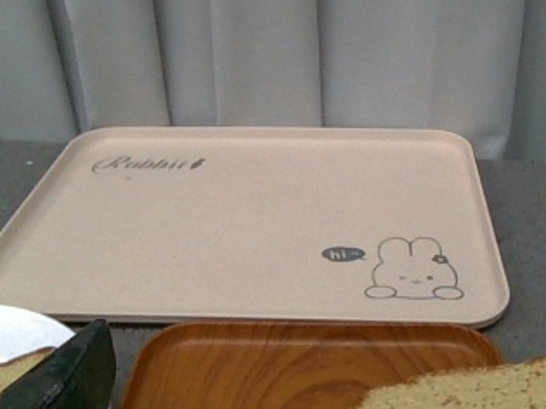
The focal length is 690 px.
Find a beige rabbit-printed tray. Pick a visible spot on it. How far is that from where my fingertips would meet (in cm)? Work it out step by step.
Where the fingertips would meet: pixel (382, 336), depth ≈ 10.0 cm
Beige rabbit-printed tray: pixel (151, 224), depth ≈ 55.4 cm
Ahead = object depth - fingertip depth = 55.4 - 10.0 = 45.4 cm
Right of the fingertips ≈ -15.0 cm
Down from the fingertips ≈ 1.2 cm
Distance = sqrt(ahead^2 + right^2 + down^2) = sqrt(45.4^2 + (-15.0)^2 + 1.2^2) = 47.8 cm
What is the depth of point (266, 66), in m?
0.62
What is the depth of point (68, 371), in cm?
8.5
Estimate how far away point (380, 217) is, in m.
0.56
